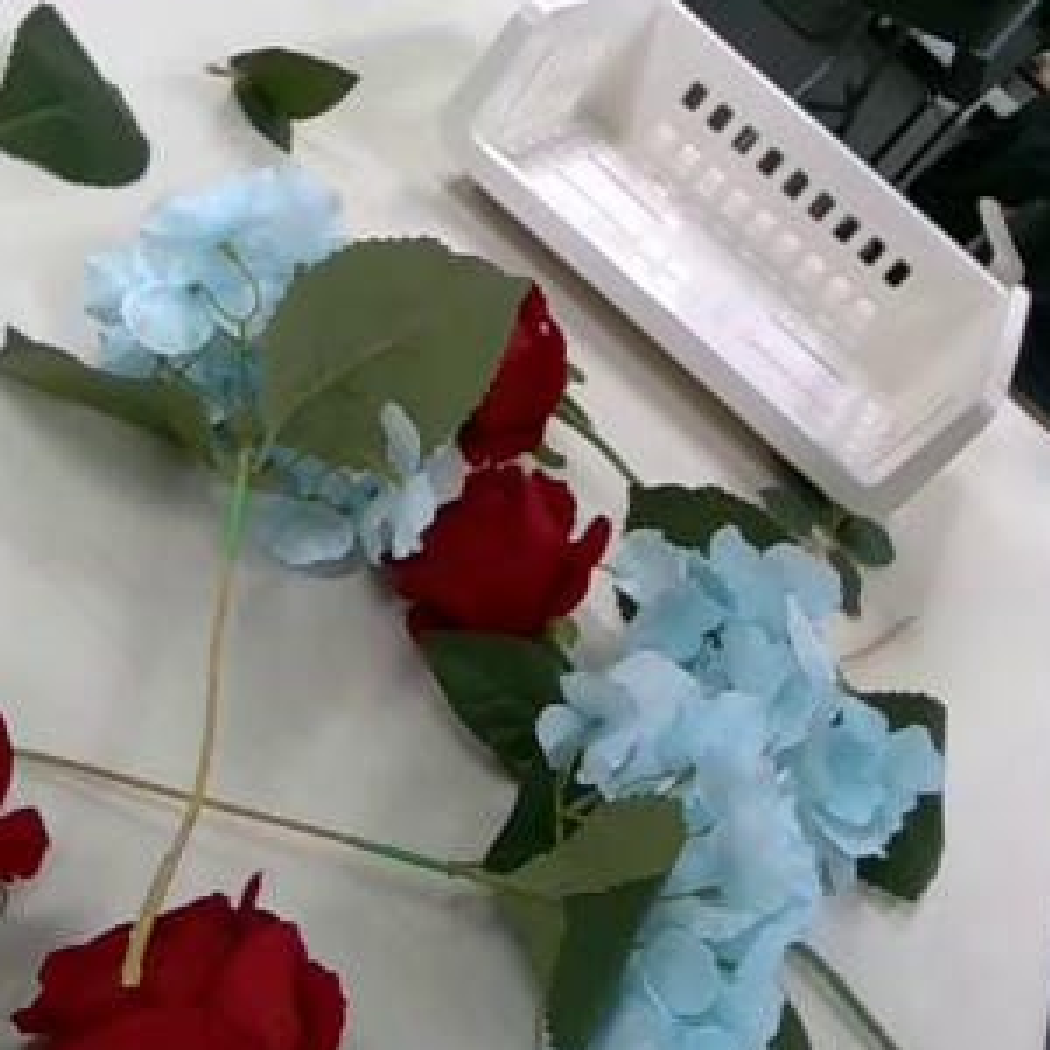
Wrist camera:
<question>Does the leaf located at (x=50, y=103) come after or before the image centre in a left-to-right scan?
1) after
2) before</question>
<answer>2) before</answer>
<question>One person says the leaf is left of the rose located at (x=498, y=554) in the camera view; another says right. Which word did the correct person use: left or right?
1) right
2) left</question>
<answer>2) left</answer>
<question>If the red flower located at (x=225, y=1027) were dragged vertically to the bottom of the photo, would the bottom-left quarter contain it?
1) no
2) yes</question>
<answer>2) yes</answer>
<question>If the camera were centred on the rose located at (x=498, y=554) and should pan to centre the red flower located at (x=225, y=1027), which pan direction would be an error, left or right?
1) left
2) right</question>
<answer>2) right</answer>
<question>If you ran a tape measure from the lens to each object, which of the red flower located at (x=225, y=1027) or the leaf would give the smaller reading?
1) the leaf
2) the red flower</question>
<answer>2) the red flower</answer>
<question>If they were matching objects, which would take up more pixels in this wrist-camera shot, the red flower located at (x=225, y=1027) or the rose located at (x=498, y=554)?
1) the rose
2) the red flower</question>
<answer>2) the red flower</answer>
